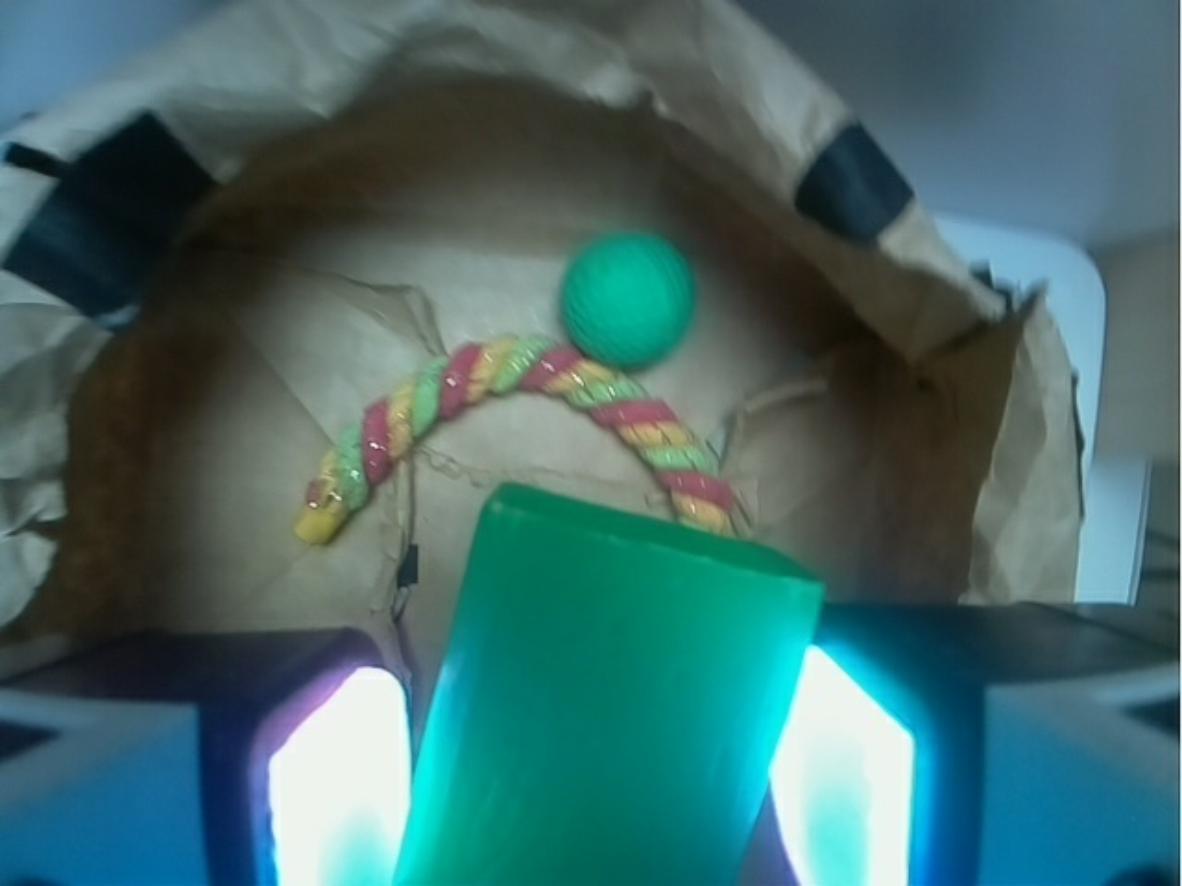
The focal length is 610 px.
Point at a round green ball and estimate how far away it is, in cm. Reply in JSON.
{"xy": [628, 298], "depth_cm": 17.6}
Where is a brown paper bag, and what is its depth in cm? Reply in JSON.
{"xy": [556, 74], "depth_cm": 12.3}
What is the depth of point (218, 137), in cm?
11.3
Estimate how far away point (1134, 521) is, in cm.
21.1
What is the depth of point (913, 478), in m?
0.190
